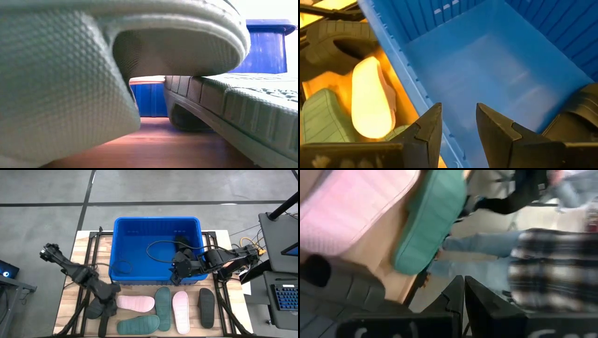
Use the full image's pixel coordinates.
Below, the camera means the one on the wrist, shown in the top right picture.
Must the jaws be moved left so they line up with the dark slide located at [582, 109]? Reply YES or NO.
NO
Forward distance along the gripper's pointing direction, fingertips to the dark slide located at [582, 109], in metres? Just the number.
0.186
